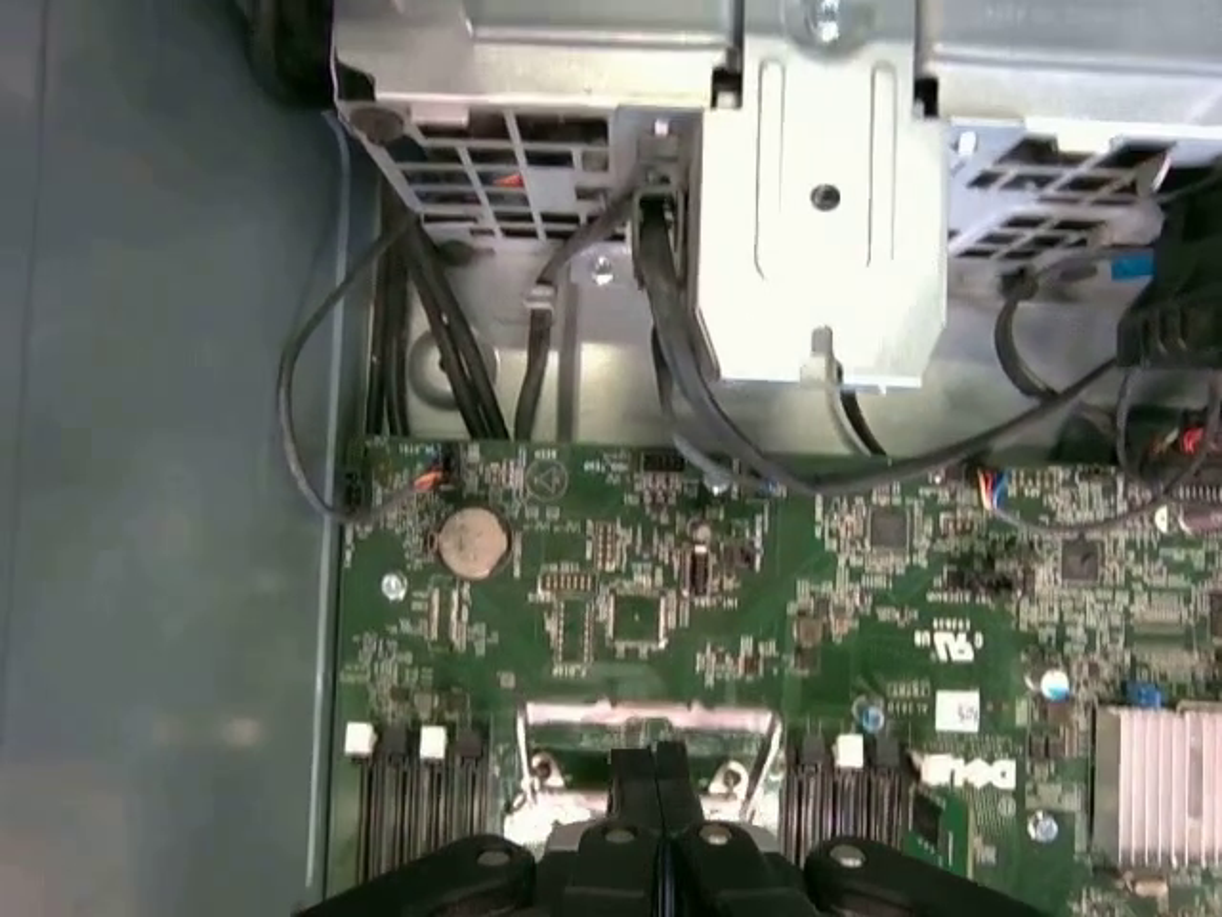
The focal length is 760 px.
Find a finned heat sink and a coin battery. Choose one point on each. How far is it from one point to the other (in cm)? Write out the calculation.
Finned heat sink: at (1158, 782), depth ≈ 21.4 cm
Coin battery: at (472, 541), depth ≈ 21.9 cm
Difference across the image ≈ 20.8 cm
Depth difference = 21.9 - 21.4 = 0.5 cm
Total distance = sqrt(difference across the image^2 + depth difference^2) = sqrt(20.8^2 + 0.5^2) = 20.8 cm
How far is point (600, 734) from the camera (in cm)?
22.2
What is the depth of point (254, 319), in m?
0.172
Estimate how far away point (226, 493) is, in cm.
16.2
